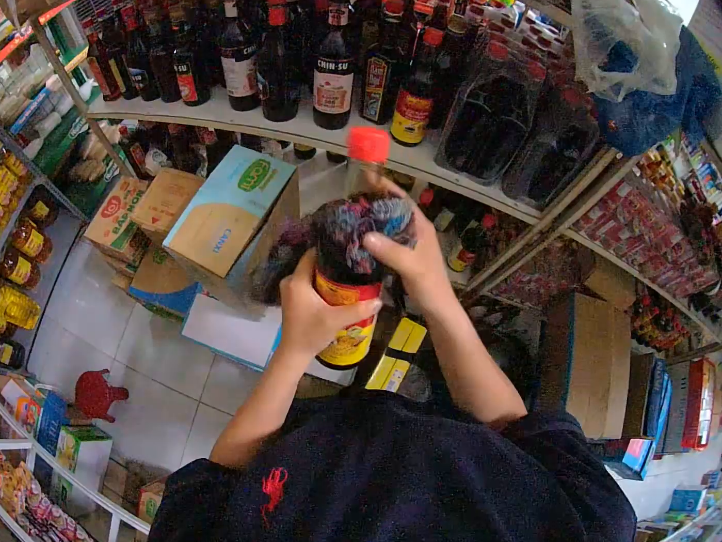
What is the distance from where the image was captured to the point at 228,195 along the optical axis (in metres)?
0.503

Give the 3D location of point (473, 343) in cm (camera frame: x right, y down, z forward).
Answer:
(11.0, 6.8, 28.8)

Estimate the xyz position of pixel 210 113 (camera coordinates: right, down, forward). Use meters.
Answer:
(-0.321, -0.359, 0.587)

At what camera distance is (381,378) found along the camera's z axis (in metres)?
0.802

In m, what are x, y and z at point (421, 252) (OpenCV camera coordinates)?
(0.050, -0.016, 0.259)

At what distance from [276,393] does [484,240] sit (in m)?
0.738

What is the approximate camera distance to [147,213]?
26.59 inches

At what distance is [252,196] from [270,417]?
0.363 m

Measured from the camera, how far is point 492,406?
0.303 metres

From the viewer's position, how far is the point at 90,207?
1251 millimetres

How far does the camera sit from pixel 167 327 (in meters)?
1.201

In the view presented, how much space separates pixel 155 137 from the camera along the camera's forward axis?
78.5 cm

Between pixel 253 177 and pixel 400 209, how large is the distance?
380 millimetres

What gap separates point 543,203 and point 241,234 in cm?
55.7

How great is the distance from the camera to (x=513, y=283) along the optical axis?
0.829 m

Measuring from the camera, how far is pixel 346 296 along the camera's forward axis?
0.907 ft
